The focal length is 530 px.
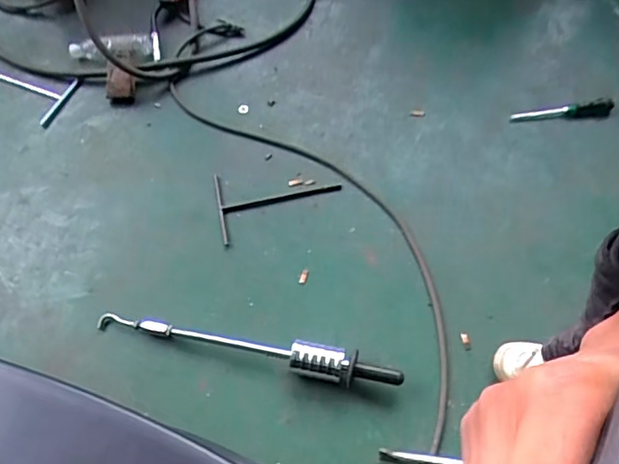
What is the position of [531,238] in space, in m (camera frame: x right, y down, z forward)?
(0.505, 0.015, 1.168)

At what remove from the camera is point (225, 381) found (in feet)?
3.52

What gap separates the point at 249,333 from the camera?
3.731 ft

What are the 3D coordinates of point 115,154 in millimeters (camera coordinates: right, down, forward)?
(-499, -200, 1395)

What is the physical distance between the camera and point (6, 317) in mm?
1186

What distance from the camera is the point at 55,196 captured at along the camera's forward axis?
134.8 centimetres

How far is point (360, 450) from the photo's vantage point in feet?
3.23

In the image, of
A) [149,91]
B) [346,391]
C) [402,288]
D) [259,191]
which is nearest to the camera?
[346,391]

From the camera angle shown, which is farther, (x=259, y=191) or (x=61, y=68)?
(x=61, y=68)

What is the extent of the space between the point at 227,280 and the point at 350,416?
1.284 feet

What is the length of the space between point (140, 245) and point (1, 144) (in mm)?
556

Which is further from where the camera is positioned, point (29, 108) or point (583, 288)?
point (29, 108)

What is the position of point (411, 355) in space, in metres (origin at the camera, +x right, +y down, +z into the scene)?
(0.207, 0.251, 1.060)

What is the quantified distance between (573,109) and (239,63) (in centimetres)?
99.3

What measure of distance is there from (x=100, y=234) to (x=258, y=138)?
455 millimetres

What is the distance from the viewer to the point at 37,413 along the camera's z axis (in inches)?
15.17

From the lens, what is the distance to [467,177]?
126.3cm

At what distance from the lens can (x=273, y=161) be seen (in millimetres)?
1342

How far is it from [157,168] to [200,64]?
0.46 metres

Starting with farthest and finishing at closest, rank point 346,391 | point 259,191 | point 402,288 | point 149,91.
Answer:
point 149,91 → point 259,191 → point 402,288 → point 346,391

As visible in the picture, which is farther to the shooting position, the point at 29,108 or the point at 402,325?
the point at 29,108

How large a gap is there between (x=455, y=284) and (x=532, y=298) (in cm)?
16.5

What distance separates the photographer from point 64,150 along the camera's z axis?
1.44m
